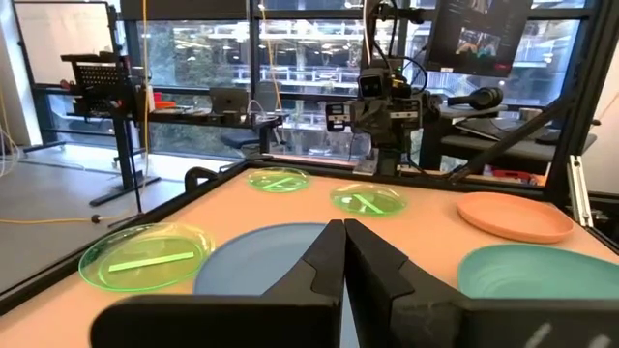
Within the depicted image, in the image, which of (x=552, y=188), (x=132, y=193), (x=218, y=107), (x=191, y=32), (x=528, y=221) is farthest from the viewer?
(x=191, y=32)

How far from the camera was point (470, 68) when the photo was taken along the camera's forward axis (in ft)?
3.673

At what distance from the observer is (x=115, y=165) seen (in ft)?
11.510

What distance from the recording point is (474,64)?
44.37 inches

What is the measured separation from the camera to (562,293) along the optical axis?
377 mm

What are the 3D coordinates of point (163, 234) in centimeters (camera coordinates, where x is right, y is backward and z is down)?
(-22.5, -47.2, 8.6)

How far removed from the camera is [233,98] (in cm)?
232.2

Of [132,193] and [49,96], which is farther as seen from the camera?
[49,96]

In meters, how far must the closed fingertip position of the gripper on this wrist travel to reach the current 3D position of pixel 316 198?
0.540

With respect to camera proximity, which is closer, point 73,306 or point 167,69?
point 73,306

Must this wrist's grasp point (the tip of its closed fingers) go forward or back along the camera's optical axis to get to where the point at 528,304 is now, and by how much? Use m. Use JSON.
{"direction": "back", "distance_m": 0.075}

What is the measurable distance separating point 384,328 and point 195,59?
12.747 feet

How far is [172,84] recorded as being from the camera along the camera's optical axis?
3590 millimetres

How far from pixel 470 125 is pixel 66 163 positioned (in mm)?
4277

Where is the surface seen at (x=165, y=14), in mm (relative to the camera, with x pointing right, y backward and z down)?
(-1453, -3078, -1623)

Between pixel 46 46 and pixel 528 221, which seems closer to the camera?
pixel 528 221

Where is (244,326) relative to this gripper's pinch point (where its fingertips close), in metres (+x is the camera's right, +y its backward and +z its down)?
(-0.018, 0.074, -0.002)

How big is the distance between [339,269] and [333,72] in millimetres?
3360

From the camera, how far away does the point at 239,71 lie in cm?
341.4

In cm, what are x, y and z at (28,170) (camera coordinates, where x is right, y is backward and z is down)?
(-309.1, -337.5, -7.6)

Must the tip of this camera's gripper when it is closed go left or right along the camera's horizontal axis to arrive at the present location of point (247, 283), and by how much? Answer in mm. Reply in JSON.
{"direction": "left", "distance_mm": 86}

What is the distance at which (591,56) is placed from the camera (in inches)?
23.22

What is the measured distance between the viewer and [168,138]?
12.248ft

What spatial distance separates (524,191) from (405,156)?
27.6 centimetres

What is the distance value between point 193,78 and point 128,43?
2.278ft

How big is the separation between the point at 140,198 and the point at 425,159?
2458 mm

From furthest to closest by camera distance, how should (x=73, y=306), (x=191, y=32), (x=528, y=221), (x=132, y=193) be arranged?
(x=191, y=32) > (x=132, y=193) > (x=528, y=221) > (x=73, y=306)
